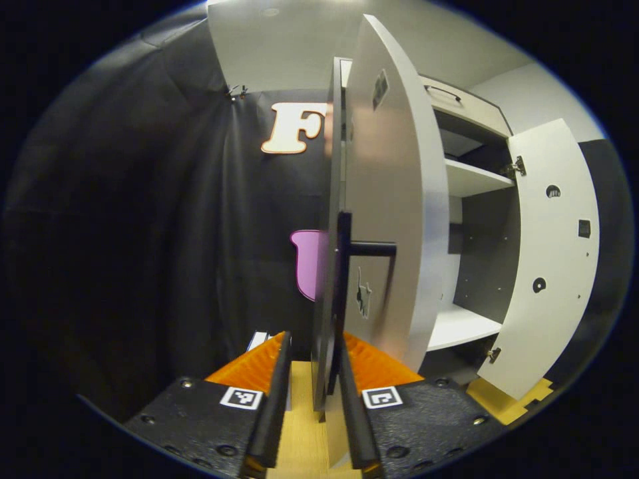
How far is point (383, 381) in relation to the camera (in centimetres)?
7.3

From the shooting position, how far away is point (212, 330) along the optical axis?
0.633 metres

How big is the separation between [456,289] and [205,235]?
0.922 meters

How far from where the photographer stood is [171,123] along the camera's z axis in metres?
0.342

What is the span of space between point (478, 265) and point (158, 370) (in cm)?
101.7

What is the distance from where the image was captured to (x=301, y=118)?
29.37 inches

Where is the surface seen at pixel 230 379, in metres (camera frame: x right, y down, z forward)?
(-0.042, 0.076, 0.075)

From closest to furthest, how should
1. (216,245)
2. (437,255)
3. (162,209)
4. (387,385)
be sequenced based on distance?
1. (387,385)
2. (437,255)
3. (162,209)
4. (216,245)

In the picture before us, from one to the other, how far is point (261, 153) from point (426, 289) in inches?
32.07

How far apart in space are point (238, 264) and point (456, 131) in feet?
2.877

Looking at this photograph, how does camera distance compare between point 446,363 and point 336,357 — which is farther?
point 446,363

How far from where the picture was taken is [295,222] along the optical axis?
768mm

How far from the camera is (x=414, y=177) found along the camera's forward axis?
4.11 inches

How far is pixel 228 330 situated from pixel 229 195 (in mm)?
598

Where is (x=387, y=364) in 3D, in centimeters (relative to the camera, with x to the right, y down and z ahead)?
(3.6, 7.3, 8.9)

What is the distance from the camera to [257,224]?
0.752 m

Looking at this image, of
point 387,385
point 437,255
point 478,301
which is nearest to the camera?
point 387,385

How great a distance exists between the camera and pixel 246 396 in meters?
0.059

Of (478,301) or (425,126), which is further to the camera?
(478,301)

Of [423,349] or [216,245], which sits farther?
[216,245]

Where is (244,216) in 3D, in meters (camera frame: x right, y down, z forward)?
(-0.275, -0.097, 0.744)

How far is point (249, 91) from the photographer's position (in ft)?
2.427

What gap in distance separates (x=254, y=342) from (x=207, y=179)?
0.605 meters
